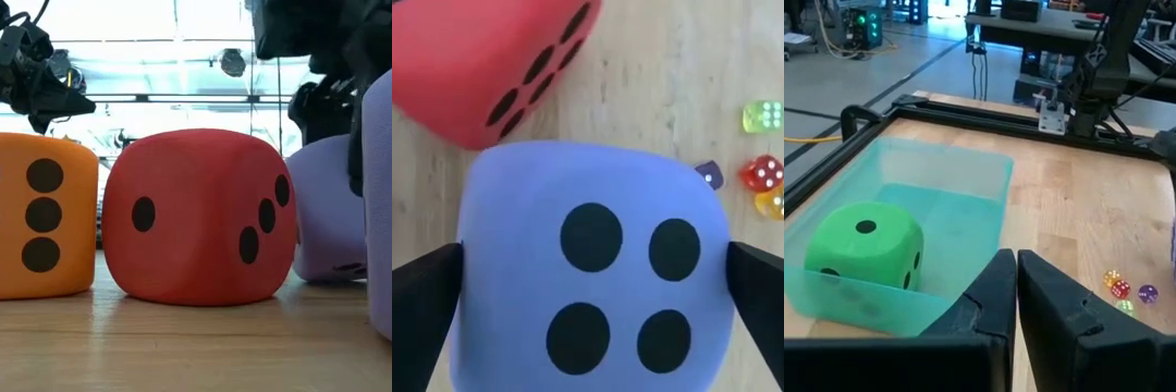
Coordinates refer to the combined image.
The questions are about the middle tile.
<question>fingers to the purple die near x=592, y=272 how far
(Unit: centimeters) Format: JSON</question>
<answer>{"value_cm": 2.2}</answer>
